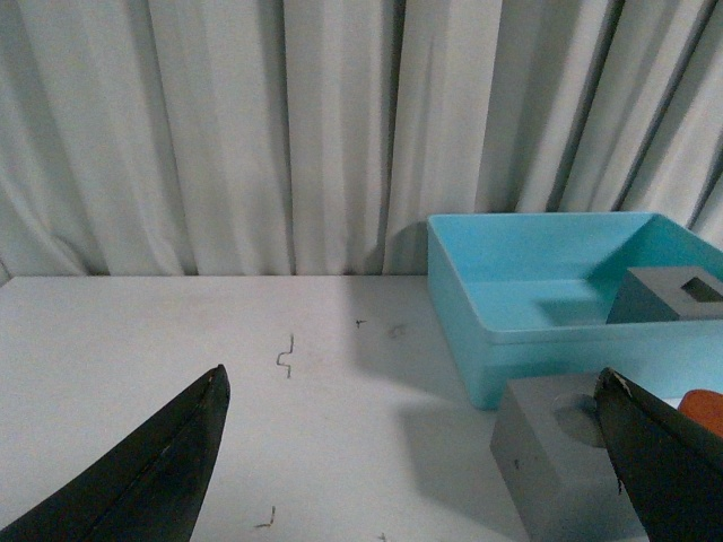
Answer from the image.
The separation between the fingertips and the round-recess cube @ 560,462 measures 23 cm.
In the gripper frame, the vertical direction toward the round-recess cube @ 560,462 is down.
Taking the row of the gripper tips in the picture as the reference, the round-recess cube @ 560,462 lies below it.
